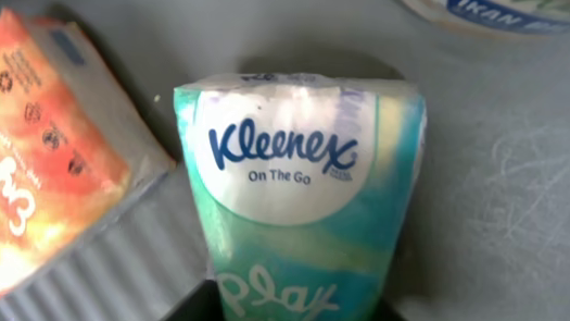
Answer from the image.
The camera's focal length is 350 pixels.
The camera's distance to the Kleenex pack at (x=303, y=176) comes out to 0.064 meters.
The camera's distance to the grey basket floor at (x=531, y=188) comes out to 0.086 meters.
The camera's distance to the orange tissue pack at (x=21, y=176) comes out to 0.092 meters.
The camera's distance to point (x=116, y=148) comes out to 0.089 meters.
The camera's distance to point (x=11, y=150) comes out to 0.091 meters.
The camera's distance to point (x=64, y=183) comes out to 0.089 meters.
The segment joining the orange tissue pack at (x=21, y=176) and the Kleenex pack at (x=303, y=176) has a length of 0.077 meters.
